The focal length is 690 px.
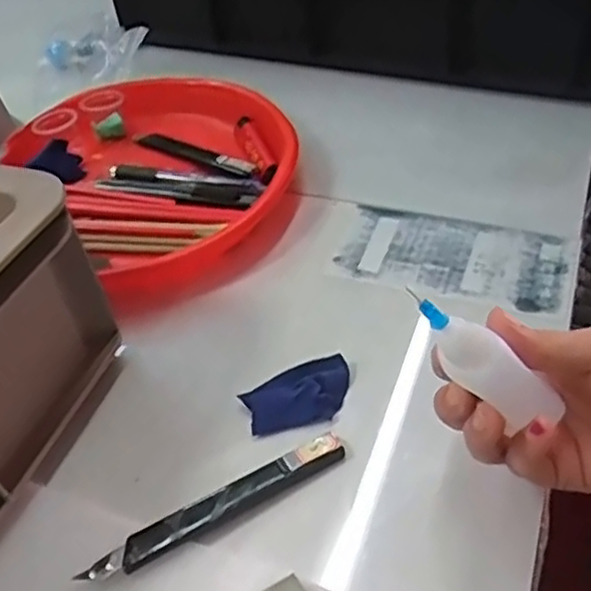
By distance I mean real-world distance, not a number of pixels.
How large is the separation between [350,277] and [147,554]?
0.721 ft

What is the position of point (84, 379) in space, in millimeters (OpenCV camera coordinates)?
(-125, 50, 407)

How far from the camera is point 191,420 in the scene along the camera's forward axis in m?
0.395

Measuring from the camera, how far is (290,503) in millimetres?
348

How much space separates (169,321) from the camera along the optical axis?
444mm

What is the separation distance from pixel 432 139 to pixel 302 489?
13.05 inches

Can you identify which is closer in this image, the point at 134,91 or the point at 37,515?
the point at 37,515

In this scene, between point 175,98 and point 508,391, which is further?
point 175,98

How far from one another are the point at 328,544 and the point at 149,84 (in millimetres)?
454

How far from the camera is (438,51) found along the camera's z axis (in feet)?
2.142

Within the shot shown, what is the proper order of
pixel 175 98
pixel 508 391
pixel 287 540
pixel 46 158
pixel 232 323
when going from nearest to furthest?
pixel 508 391 < pixel 287 540 < pixel 232 323 < pixel 46 158 < pixel 175 98

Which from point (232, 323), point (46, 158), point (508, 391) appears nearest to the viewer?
point (508, 391)

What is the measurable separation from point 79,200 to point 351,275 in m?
0.220

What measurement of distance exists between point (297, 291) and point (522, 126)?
9.45 inches

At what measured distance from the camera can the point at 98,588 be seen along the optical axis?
1.045 ft

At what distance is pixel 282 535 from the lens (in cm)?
33.3

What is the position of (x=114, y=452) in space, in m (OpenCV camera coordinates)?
(-0.102, 0.088, 0.386)

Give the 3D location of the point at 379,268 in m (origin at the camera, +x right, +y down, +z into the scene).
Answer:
(0.057, -0.018, 0.464)

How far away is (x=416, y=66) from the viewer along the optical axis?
681mm

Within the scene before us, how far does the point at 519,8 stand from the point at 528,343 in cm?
36.9

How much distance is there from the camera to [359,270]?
468 mm

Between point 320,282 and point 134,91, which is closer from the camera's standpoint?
point 320,282

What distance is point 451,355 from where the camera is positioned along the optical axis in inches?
10.73
